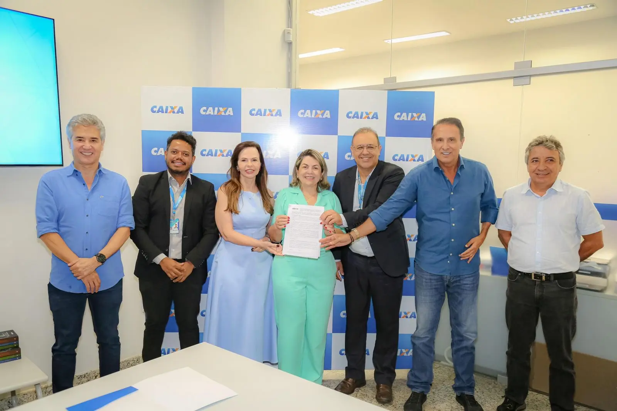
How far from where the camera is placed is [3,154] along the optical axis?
2902 millimetres

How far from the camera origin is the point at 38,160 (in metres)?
3.09

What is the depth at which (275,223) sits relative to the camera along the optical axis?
114 inches

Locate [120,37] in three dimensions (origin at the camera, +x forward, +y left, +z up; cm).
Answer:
(370, 176, 157)

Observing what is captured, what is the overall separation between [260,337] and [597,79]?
348 cm

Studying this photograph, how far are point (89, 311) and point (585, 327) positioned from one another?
13.8ft

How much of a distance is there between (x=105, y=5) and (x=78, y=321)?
2.74 meters

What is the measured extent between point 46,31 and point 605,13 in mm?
4499

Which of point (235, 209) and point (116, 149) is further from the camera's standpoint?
point (116, 149)

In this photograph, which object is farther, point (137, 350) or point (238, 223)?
point (137, 350)

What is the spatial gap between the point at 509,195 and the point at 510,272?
0.57 m

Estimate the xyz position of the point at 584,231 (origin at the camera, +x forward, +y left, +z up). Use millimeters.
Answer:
(2697, -1879, -177)

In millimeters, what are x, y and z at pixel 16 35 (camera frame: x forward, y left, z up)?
(2912, 2144, 1247)

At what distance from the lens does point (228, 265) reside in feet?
9.87

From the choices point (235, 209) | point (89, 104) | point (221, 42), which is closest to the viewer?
point (235, 209)

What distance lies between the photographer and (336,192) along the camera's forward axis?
328 centimetres

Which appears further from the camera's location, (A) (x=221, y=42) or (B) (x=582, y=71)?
(A) (x=221, y=42)

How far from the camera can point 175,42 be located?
419cm

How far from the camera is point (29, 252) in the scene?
320cm

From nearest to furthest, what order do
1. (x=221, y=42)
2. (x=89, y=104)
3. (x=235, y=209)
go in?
(x=235, y=209) < (x=89, y=104) < (x=221, y=42)

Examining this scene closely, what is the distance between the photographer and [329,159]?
3.58 metres

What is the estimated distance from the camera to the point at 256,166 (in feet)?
9.91

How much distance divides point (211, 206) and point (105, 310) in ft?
3.35
